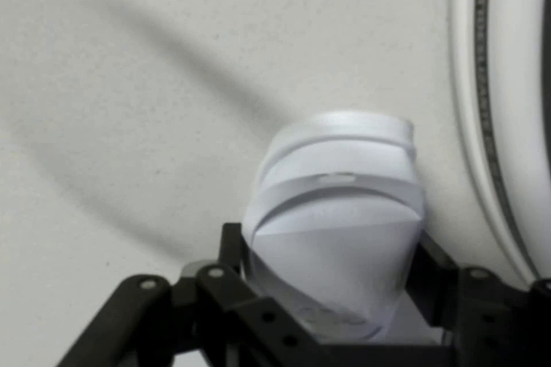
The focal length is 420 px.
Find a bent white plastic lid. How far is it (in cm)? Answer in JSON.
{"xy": [334, 218], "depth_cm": 13.1}
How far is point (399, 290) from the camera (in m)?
0.15
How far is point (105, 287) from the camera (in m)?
0.18
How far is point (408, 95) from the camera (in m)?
0.15
